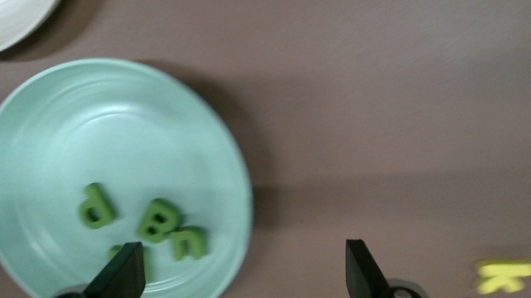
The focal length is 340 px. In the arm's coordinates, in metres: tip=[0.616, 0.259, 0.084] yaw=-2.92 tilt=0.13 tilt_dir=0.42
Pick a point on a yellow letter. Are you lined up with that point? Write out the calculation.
Yellow letter: at (505, 273)
Spot straight below the gripper: (267, 185)
Offset right in the image ≈ 0.165 m
Offset up in the image ≈ -0.059 m
Image right, in the arm's axes = (cos(yaw), sin(yaw)) = (cos(-2.92), sin(-2.92)) = (-0.976, -0.220)
Image up, in the arm's axes = (-sin(yaw), cos(yaw)) = (0.220, -0.976)
Move = offset right · image right + offset up · image up = 0.165 · (-0.976, -0.220) + (-0.059) · (0.220, -0.976) = (-0.174, 0.021) m
New position = tip + move = (0.616, 0.259) + (-0.174, 0.021) = (0.442, 0.280) m
Length of the move = √((-0.174)² + 0.021²) = 0.175 m
Lined up (within 0.02 m)? 0.175 ≥ 0.02, so no
